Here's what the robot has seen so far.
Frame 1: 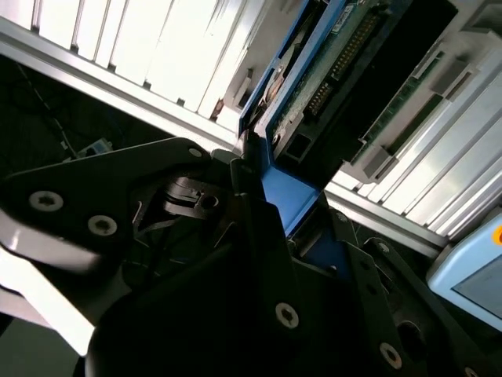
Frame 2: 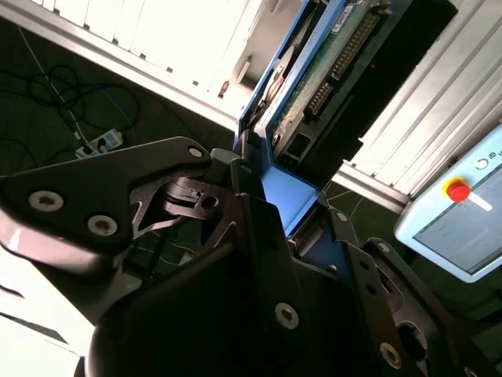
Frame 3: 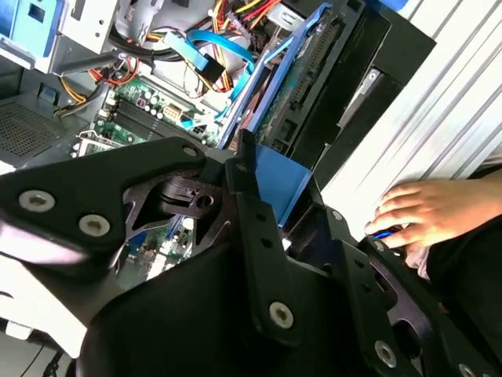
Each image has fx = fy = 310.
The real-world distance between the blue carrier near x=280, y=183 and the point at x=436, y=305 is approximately 2.8 inches.
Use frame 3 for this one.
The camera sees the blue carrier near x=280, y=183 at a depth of 5.3 inches.
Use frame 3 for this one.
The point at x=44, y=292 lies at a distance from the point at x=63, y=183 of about 1.0 inches.
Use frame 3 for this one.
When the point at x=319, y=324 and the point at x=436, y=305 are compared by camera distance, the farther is the point at x=436, y=305.
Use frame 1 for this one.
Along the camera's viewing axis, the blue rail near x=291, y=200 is 5.0 inches out.
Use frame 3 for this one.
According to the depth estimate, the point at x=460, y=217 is 17.3 inches from the camera.
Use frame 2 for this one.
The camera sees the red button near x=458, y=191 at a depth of 18.2 inches.
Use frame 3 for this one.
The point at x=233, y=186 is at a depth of 4.1 inches.
